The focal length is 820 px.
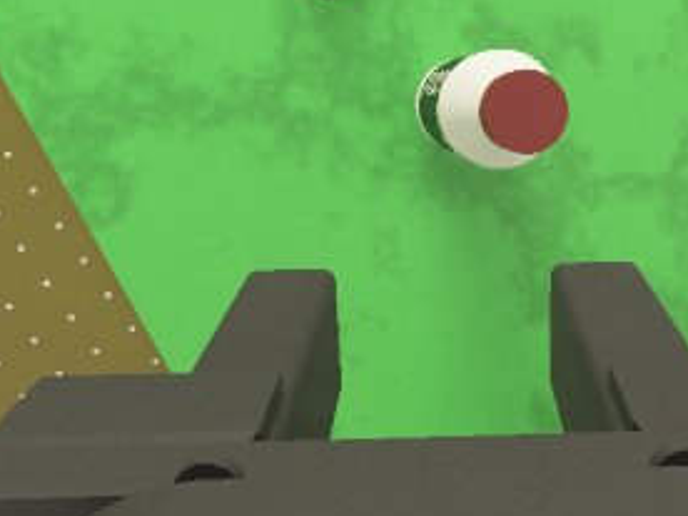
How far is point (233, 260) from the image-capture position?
429mm

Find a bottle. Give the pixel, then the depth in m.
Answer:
[504, 108], 0.277 m

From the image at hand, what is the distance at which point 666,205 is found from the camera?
428 millimetres

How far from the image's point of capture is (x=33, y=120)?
0.413 m

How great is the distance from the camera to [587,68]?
16.24 inches

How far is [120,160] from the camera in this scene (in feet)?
1.370

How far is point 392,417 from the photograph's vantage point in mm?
448

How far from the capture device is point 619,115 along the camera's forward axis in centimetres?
41.8
